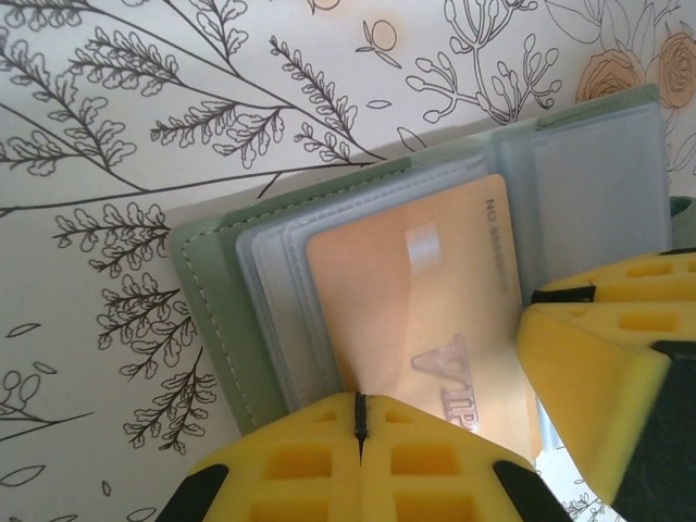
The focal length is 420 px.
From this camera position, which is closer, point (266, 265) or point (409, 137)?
point (266, 265)

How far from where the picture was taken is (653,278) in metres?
0.101

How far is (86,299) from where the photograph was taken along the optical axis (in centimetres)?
7.8

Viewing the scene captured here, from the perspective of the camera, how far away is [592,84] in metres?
0.134

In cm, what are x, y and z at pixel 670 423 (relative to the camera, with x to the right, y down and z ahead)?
(5.5, 2.8, 7.2)

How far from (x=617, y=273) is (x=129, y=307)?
117 mm

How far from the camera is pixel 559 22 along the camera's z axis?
0.124 m

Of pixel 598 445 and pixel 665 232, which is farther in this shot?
pixel 665 232

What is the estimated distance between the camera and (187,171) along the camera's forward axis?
0.084 metres

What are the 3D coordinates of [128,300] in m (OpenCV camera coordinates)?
(-0.043, 0.008, 0.082)

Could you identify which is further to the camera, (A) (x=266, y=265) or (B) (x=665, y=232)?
(B) (x=665, y=232)

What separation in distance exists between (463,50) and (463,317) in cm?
6.9

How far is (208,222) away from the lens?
85 millimetres

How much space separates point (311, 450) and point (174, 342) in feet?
0.119

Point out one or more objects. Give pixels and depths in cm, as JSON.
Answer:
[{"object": "card holder", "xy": [207, 317], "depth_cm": 8.7}]

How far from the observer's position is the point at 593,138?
0.397 ft

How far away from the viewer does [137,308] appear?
82 mm
